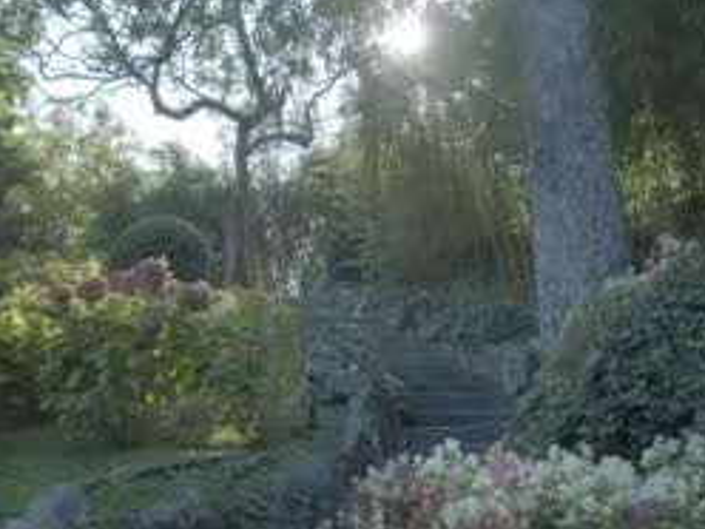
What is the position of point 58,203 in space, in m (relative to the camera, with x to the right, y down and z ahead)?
(-7.09, -1.47, 21.95)

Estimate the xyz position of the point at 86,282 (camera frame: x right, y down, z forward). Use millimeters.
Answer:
(-1399, 98, 4820)

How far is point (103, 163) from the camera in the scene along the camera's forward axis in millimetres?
21960

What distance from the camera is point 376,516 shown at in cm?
261

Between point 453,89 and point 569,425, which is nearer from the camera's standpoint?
point 569,425

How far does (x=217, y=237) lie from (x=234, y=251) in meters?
7.46

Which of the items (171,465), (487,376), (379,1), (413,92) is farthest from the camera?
(379,1)

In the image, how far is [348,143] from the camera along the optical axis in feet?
33.0

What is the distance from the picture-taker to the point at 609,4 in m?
6.09

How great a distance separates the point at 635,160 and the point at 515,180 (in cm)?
114

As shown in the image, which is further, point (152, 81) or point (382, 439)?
point (152, 81)

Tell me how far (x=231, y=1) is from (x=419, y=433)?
5.77 meters

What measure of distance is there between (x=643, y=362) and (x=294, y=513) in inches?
65.3

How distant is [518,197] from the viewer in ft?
27.0

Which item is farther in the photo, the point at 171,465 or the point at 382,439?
the point at 382,439

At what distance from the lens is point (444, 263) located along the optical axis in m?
9.44

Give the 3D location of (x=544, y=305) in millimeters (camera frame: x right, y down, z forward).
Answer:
(1096, 237, 5724)

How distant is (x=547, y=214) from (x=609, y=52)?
145cm

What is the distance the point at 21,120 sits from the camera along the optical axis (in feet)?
61.3

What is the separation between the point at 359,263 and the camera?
1207cm

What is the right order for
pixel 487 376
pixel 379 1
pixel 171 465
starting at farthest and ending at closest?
1. pixel 379 1
2. pixel 487 376
3. pixel 171 465

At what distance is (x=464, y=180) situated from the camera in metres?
8.50

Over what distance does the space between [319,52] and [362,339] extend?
446 centimetres
